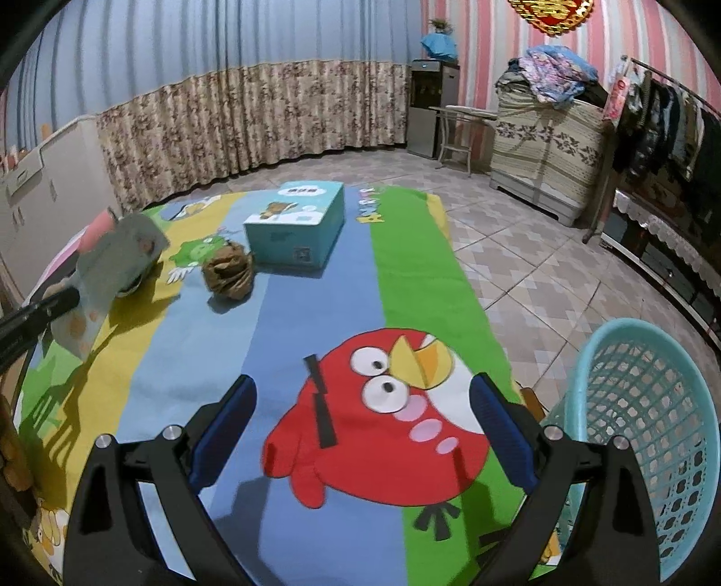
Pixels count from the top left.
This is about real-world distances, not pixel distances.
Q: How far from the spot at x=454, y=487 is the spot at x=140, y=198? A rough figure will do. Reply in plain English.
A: Straight-line distance, the spot at x=140, y=198 to the spot at x=454, y=487: 2530 millimetres.
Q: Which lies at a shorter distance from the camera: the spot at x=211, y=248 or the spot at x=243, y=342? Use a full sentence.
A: Between the spot at x=211, y=248 and the spot at x=243, y=342, the one more in the foreground is the spot at x=243, y=342.
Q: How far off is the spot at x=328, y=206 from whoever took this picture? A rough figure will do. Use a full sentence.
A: From the viewpoint of this photo, the spot at x=328, y=206 is 247 millimetres away.
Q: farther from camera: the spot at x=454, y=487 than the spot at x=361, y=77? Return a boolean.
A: false
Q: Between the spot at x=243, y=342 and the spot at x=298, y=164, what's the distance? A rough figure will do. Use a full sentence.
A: From the spot at x=243, y=342 to the spot at x=298, y=164 it is 2420 millimetres.
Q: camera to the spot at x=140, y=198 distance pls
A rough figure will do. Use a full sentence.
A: The spot at x=140, y=198 appears at a camera distance of 1611 millimetres.
